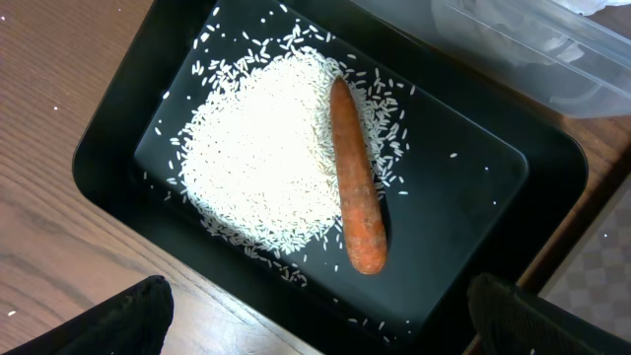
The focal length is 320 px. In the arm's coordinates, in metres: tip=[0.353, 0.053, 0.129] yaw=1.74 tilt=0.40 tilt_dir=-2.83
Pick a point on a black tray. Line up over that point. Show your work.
Black tray: at (474, 221)
Where the gripper would land: (327, 215)
Gap right in the image: about 0.102 m
Gap up in the image: about -0.002 m
Image right, in the arm's axes = (cos(yaw), sin(yaw)) = (cos(1.74), sin(1.74)) = (-0.168, 0.986)
Image up, in the arm's axes = (-sin(yaw), cos(yaw)) = (-0.986, -0.168)
Move = gap right * image right + gap up * image up = 0.102 * (-0.168, 0.986) + (-0.002) * (-0.986, -0.168) = (-0.015, 0.101) m
New position = tip + move = (0.353, 0.053) + (-0.015, 0.101) = (0.338, 0.154) m
Distance to move = sqrt((-0.015)^2 + 0.101^2) = 0.102 m
Lined up already (within 0.02 m)? 0.102 >= 0.02, so no
